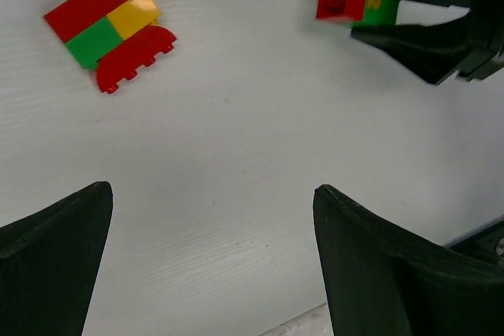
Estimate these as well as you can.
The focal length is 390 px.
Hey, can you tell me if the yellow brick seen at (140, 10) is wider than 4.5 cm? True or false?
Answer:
false
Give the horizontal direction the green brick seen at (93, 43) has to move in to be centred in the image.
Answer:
right
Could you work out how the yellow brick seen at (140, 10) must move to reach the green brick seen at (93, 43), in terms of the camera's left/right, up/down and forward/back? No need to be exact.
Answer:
left: 3 cm, then down: 2 cm, then back: 1 cm
